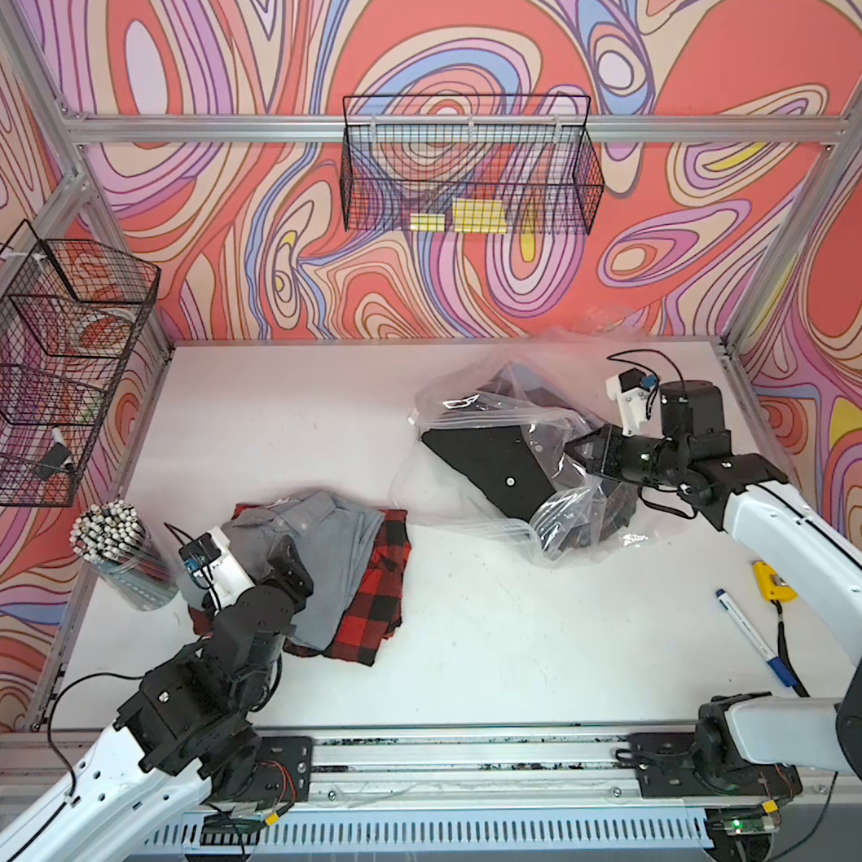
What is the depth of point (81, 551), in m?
0.752
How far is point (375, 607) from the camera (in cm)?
85.2
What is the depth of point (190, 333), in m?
1.250
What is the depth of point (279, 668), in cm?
69.5
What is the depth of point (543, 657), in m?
0.839
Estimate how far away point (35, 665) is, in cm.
85.6
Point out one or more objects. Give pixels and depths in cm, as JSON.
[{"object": "bundle of rods", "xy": [110, 538], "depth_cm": 75.0}]
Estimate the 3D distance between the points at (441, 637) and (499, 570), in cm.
13.7
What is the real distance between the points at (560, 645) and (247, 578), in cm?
46.2
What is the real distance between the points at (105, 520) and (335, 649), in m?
0.347
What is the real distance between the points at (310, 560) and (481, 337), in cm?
62.1
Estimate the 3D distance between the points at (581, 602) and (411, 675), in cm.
27.2
